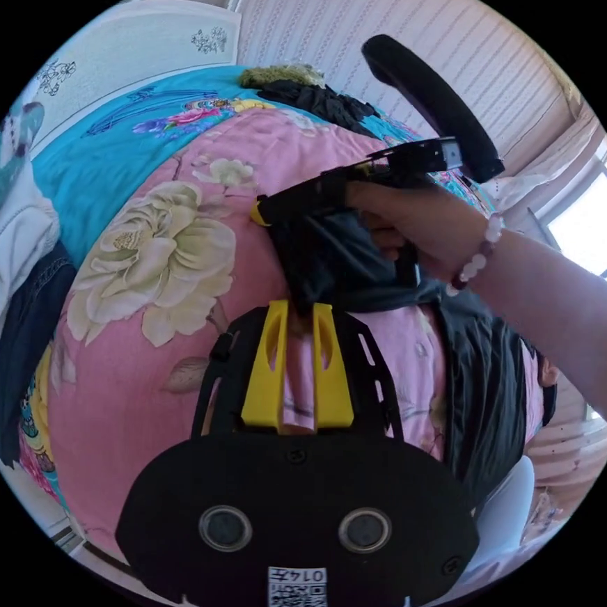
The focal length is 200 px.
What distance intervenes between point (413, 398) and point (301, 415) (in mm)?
118

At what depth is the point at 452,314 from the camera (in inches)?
9.12

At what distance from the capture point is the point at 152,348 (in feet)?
0.35

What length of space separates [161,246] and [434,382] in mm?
311

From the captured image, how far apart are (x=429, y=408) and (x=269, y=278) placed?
213mm

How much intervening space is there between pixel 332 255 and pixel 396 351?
11.3 centimetres

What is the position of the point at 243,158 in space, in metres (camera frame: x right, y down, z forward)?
(-0.083, -0.199, 0.218)

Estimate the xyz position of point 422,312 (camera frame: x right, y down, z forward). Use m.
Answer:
(0.144, 0.012, 0.210)

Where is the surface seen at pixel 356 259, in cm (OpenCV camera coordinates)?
(5.2, -4.3, 18.6)

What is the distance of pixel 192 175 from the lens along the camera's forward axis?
0.612 feet

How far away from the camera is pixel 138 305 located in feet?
0.38

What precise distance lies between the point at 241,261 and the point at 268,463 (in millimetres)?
154

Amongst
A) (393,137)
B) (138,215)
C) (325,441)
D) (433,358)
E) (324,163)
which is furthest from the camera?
(393,137)

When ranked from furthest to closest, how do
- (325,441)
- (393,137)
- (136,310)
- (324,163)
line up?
(393,137)
(324,163)
(136,310)
(325,441)

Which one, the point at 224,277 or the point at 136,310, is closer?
the point at 136,310

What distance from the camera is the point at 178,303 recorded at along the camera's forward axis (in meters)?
0.13

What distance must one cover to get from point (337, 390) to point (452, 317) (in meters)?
0.26

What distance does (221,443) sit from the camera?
4.7 centimetres

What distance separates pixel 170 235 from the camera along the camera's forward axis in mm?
153

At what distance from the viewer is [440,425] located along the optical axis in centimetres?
16.5

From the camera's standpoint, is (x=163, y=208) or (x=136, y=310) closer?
(x=136, y=310)

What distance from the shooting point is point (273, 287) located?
0.17 metres

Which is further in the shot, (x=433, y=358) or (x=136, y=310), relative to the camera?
(x=433, y=358)
